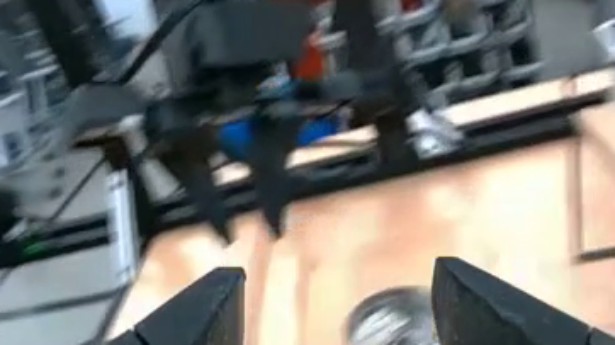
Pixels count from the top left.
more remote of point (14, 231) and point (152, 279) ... Point (14, 231).
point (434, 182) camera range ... 70 cm.
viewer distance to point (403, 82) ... 67 cm.
